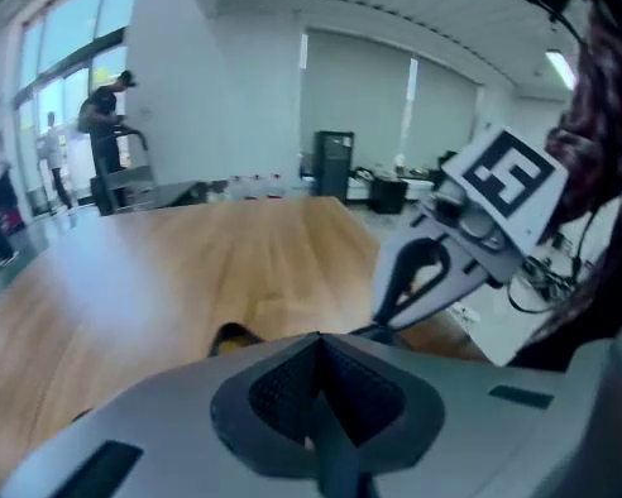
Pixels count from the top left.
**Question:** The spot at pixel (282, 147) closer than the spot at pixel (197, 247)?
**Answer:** nope

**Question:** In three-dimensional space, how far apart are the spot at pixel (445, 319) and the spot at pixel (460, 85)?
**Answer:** approx. 443 cm

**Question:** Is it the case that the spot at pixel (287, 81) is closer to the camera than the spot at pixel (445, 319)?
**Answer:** nope

